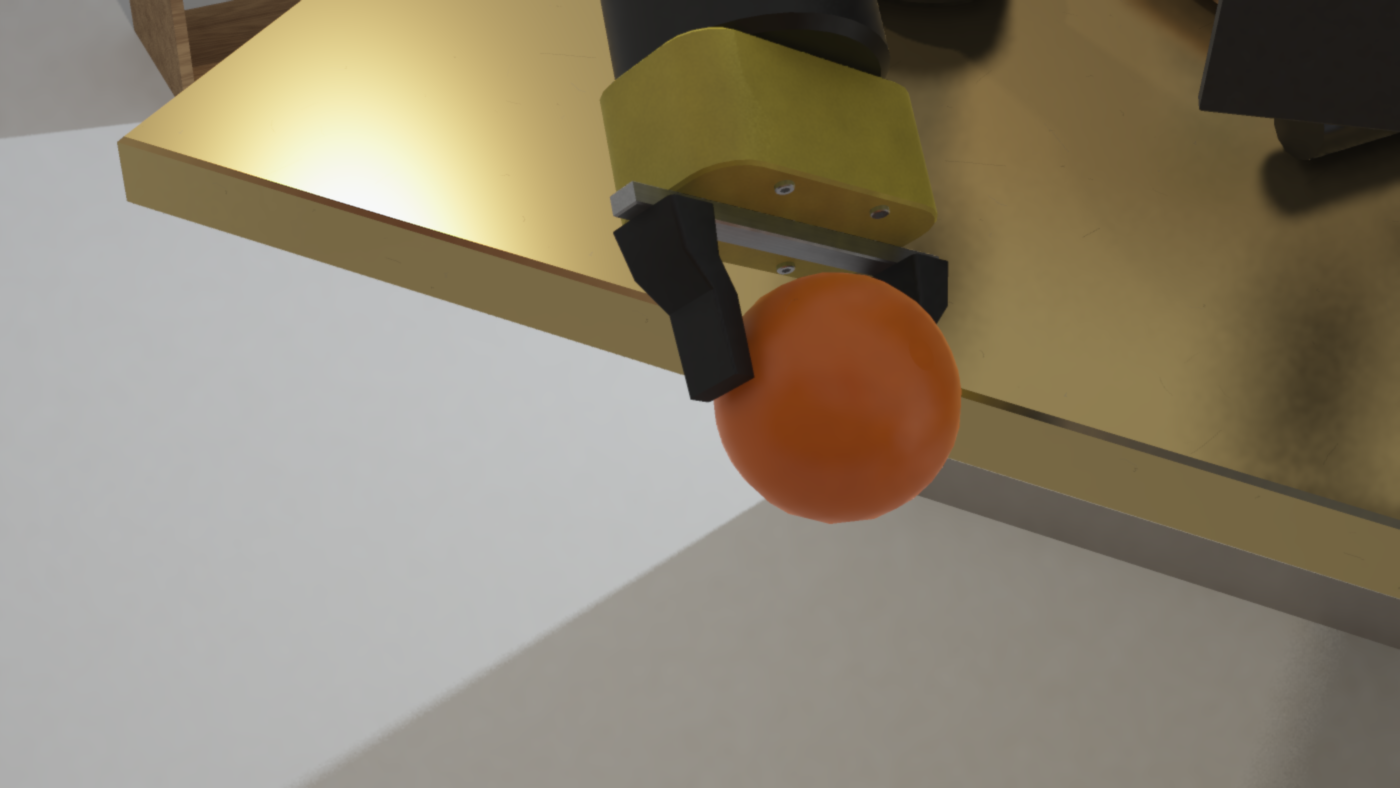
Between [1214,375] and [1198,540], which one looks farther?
[1198,540]

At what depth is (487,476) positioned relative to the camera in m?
1.912

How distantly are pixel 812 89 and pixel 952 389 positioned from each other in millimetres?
84

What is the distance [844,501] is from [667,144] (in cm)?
9.5

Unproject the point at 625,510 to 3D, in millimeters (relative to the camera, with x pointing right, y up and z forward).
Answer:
(-68, -107, 1882)

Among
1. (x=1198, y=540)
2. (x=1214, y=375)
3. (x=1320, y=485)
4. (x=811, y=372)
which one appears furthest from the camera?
(x=1198, y=540)

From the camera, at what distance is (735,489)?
1.909m

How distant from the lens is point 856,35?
509 mm

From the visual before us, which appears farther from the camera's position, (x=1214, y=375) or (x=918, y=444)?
(x=1214, y=375)

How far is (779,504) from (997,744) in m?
1.238

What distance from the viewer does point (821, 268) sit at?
54.4cm

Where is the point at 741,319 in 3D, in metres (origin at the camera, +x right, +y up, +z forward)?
(0.010, 0.017, 0.477)

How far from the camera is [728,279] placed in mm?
479

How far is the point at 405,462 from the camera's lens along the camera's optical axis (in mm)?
1923

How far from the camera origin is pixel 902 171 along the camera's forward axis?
51.9cm

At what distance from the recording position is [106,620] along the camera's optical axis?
1751mm

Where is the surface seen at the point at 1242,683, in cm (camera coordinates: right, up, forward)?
(46.0, -24.5, 173.9)

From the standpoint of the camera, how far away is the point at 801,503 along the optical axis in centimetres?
48.1

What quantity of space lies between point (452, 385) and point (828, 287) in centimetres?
155.9

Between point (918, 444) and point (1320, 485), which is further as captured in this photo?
point (1320, 485)

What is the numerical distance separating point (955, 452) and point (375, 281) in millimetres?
1542

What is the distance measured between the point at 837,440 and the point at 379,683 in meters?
1.295

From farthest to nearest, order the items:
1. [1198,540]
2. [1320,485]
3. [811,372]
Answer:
[1198,540] → [1320,485] → [811,372]
